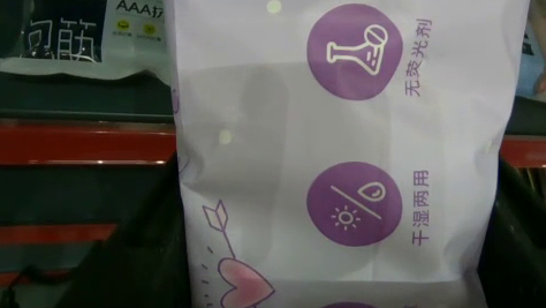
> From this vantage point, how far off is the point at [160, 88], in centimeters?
33.1 cm.
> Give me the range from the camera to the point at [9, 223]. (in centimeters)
66.5 cm.
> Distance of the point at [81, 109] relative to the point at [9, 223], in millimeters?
478 mm.
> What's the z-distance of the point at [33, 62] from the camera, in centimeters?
29.1 cm.
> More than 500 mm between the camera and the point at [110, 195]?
Yes.
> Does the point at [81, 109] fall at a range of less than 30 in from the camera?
Yes.
